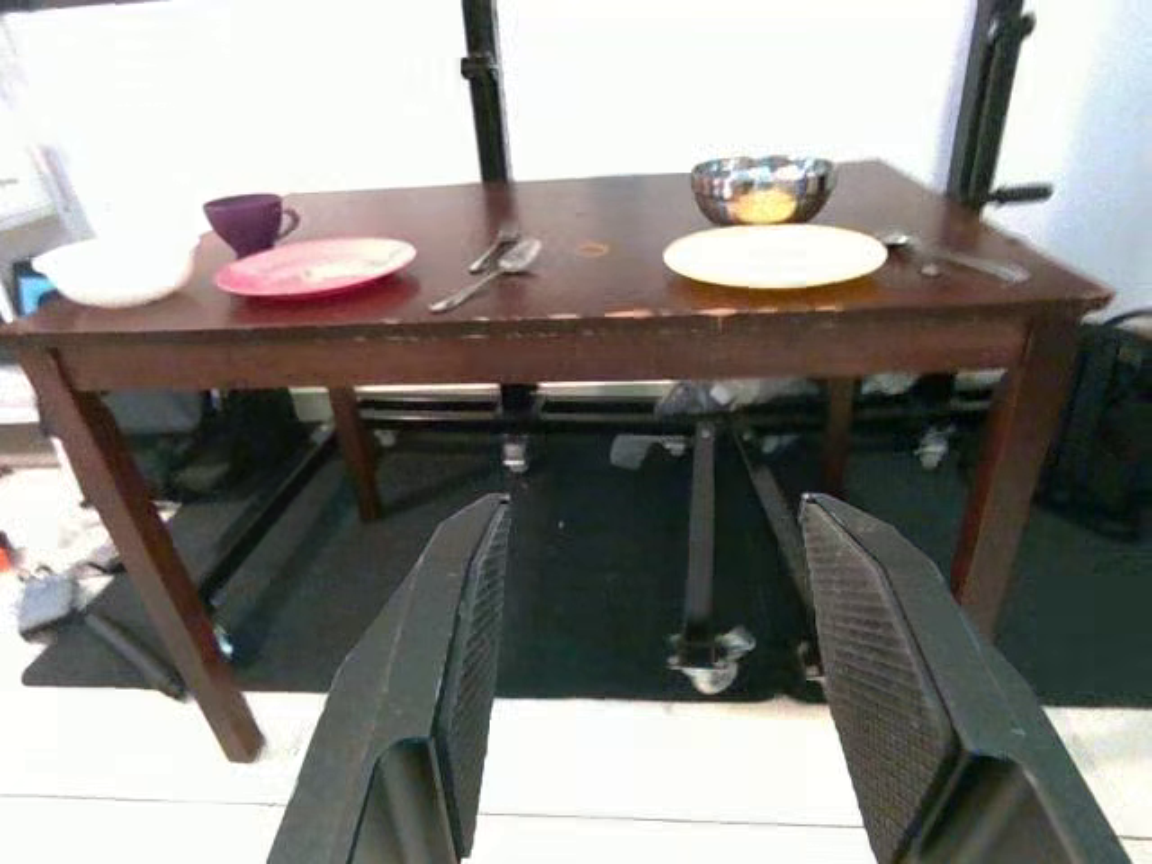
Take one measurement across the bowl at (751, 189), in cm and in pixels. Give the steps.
Actual span ≈ 13.9 cm
Edge pixels: (693, 189), (832, 189)
Span in pixels = 832 − 693 = 139 px
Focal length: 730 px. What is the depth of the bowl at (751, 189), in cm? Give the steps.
Distance = focal length × actual span / span in pixels = 730 × 13.9 / 139 = 73.0 cm
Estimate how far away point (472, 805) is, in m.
0.08
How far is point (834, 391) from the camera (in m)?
1.24
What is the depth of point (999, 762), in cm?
6.3
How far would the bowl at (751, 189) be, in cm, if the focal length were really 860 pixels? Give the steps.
Distance = focal length × actual span / span in pixels = 860 × 13.9 / 139 = 86.0 cm
